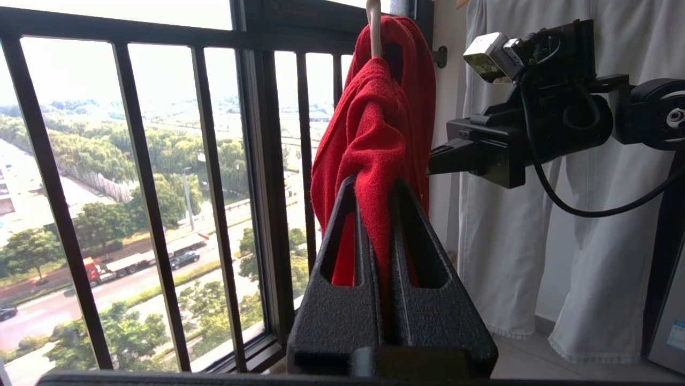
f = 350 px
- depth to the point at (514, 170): 34.4 centimetres
